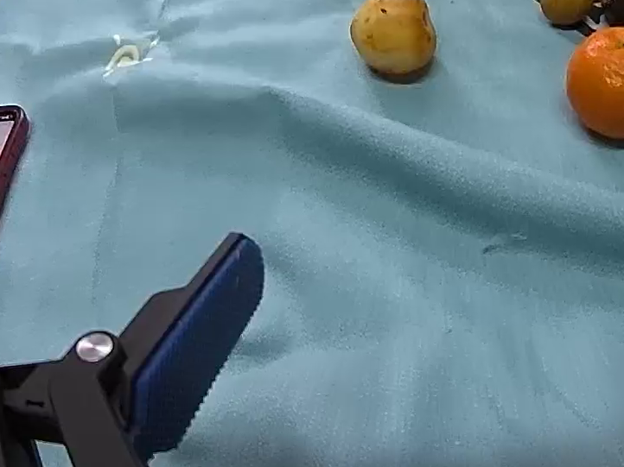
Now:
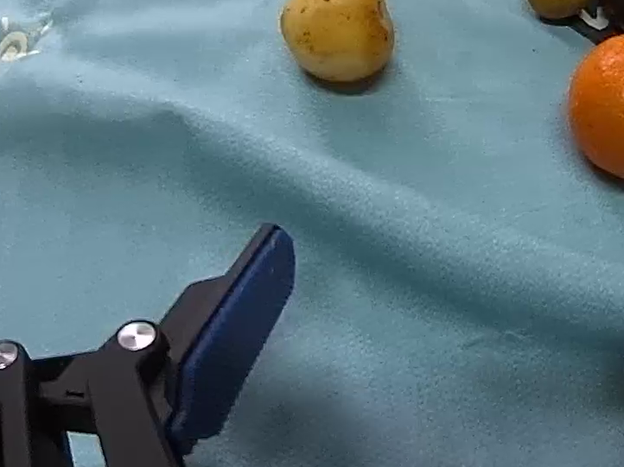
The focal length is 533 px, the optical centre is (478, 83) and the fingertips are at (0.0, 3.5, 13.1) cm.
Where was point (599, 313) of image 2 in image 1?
[577, 219]
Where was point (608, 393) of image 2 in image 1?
[591, 286]
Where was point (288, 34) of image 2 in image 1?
[355, 38]
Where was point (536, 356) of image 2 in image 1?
[535, 256]
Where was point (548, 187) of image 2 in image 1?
[550, 142]
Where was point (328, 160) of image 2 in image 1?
[386, 120]
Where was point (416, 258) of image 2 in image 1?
[446, 182]
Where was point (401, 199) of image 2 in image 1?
[438, 144]
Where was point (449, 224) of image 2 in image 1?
[472, 159]
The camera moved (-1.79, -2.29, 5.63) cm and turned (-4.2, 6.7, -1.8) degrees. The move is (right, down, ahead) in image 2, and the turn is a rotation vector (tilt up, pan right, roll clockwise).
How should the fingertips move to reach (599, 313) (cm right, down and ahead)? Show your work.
Same point in image 1: (577, 219)
Lens distortion: too large to triangulate
Depth ≈ 12.1 cm
Right of the camera ≈ 3.0 cm
Down from the camera ≈ 5.7 cm
From the fingertips = (right, down, depth) - fingertips = (3.0, 5.7, 12.1) - (0.0, 3.5, 13.1) = (3.0, 2.2, -1.0) cm
Between the fingers? no
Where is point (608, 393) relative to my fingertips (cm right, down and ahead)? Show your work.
Same point in image 1: (591, 286)
Lens distortion: too large to triangulate
Depth ≈ 11.5 cm
Right of the camera ≈ 3.3 cm
Down from the camera ≈ 7.8 cm
From the fingertips = (right, down, depth) - fingertips = (3.3, 7.8, 11.5) - (0.0, 3.5, 13.1) = (3.3, 4.3, -1.6) cm
Between the fingers? no
